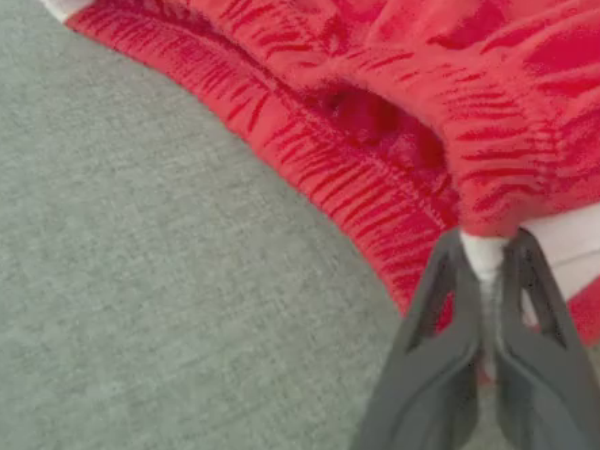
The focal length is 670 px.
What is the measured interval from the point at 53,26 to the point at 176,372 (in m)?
0.142

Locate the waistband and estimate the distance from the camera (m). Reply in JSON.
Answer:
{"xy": [295, 76], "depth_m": 0.166}

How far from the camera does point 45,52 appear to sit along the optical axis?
0.230 meters

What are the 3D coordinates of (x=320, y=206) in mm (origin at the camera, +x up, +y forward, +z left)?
(4, 158, -5)

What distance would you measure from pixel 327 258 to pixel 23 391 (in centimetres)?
6.2

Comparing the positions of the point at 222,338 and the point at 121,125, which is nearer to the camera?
the point at 222,338

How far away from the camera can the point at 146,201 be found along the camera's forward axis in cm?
17.9

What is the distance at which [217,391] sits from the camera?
14.3 centimetres

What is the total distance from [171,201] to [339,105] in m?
0.046

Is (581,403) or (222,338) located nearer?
(581,403)

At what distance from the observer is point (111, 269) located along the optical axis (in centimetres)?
16.7

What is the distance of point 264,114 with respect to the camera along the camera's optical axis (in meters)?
0.177

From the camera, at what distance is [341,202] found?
155mm

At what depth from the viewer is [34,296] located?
0.546ft

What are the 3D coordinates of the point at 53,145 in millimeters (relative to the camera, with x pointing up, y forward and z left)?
(21, 198, 61)

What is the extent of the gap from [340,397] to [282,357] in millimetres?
15

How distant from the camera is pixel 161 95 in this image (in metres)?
0.205
